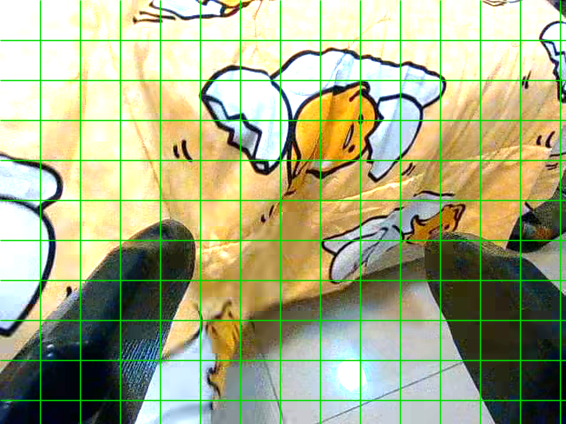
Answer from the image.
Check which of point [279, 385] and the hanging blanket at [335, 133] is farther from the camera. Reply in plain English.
The more distant is point [279, 385].
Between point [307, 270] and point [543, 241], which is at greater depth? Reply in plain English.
Point [543, 241] sits farther back.
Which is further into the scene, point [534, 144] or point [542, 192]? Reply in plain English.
The farther one is point [542, 192].
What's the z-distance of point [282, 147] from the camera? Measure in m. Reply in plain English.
About 0.386 metres from the camera.
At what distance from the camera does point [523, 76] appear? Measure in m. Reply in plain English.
I'd say 0.503 metres.
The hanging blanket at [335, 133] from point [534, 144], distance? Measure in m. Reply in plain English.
The distance is about 0.391 metres.
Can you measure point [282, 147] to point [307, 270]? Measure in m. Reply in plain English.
Straight line: 0.247 metres.
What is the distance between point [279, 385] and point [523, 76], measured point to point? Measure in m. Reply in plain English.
Looks like 0.679 metres.
